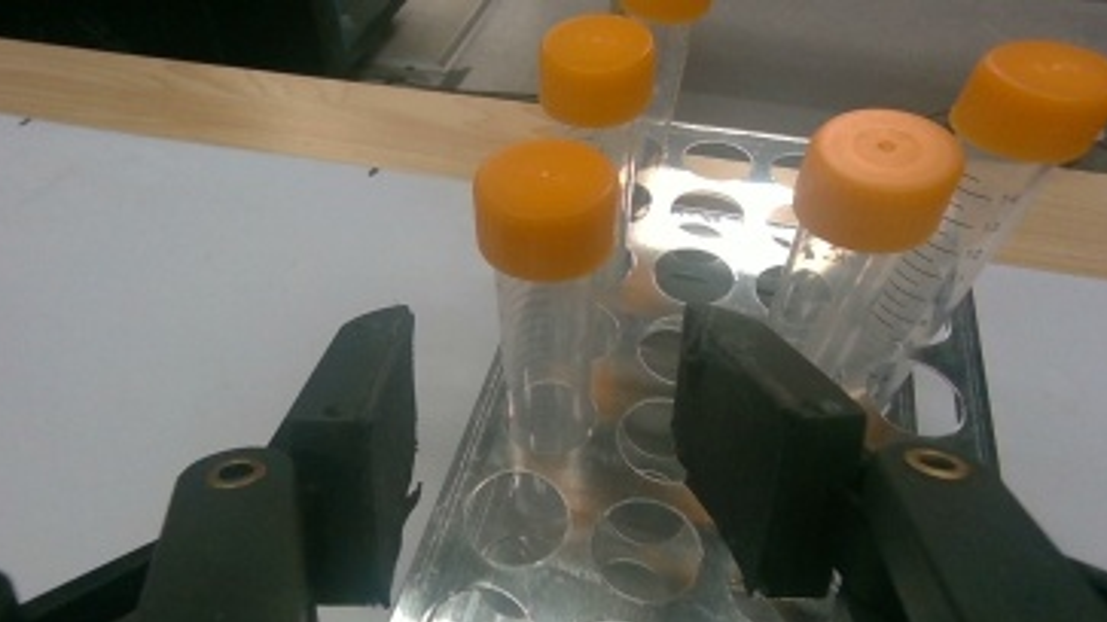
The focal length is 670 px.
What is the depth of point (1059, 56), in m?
0.108
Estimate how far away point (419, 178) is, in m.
0.302
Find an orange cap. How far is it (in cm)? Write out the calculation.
Position in the image: (1041, 96)
Endpoints: (1011, 156), (1067, 44)
Span in the image = sqrt((1067 - 1011)**2 + (156 - 44)**2) = 125 px
Real span ~ 2.0 cm
Depth = focal length * real span / span in the image = 670 * 2.0 / 125 = 10.7 cm
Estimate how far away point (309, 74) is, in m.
1.420
